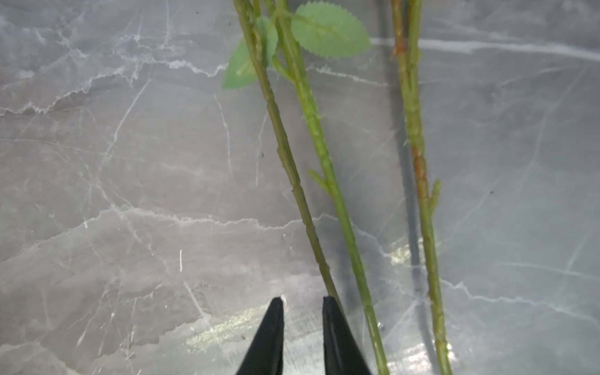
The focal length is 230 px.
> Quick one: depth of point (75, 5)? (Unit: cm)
15.1 cm
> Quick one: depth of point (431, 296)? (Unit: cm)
11.4 cm
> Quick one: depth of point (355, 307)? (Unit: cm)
12.3 cm
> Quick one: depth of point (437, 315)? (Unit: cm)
11.1 cm
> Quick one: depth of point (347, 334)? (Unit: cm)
7.4 cm
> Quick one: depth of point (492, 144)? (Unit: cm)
11.0 cm
